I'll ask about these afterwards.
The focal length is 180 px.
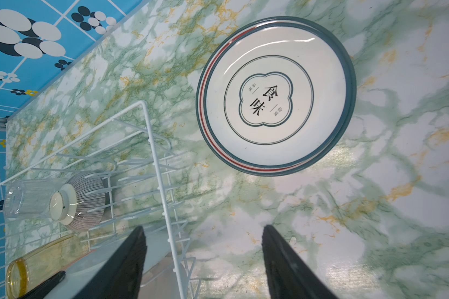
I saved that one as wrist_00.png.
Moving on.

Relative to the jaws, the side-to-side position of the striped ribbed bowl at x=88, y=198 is 21cm left.
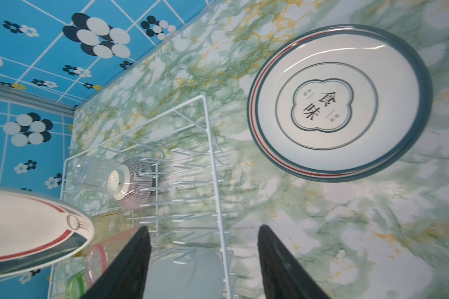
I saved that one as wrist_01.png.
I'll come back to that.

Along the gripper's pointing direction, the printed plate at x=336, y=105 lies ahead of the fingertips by 17cm.
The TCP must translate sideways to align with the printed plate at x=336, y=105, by 18cm right.
